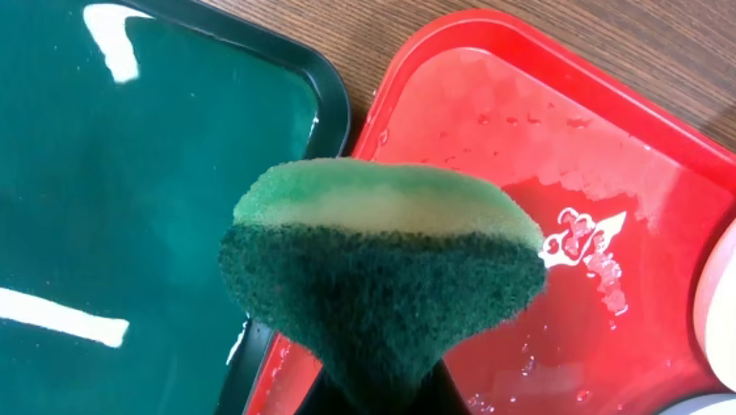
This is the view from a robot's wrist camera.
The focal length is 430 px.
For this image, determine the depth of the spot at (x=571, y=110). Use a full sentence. From where the picture was taken, the spot at (x=571, y=110) is about 0.218 metres away.
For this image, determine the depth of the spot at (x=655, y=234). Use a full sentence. From where the picture was taken, the spot at (x=655, y=234) is about 0.250 metres away.
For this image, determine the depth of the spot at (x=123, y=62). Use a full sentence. From where the picture was taken, the spot at (x=123, y=62) is about 0.173 metres away.
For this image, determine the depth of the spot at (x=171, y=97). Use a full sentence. From where the picture was taken, the spot at (x=171, y=97) is about 0.180 metres away.
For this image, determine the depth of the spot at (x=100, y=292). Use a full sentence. From where the picture was taken, the spot at (x=100, y=292) is about 0.195 metres away.
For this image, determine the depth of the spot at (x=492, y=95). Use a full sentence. From where the picture was taken, the spot at (x=492, y=95) is about 0.207 metres away.
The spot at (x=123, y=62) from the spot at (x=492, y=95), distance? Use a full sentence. The vector from the spot at (x=123, y=62) to the spot at (x=492, y=95) has a length of 0.163 metres.
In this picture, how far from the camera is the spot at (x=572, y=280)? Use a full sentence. The spot at (x=572, y=280) is at a depth of 0.247 metres.
